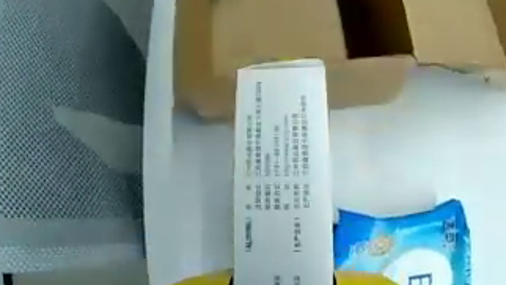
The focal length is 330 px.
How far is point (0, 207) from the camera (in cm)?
16.8
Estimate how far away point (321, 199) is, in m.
0.091
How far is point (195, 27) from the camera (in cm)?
25.5
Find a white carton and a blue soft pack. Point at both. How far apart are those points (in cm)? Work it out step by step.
White carton: pixel (285, 270), depth ~ 8.5 cm
Blue soft pack: pixel (421, 251), depth ~ 20.7 cm
Offset in the image plane ~ 10.9 cm
Depth offset = 20.7 - 8.5 = 12.2 cm
Total distance = sqrt(offset in the image plane**2 + depth offset**2) = sqrt(10.9**2 + 12.2**2) = 16.4 cm
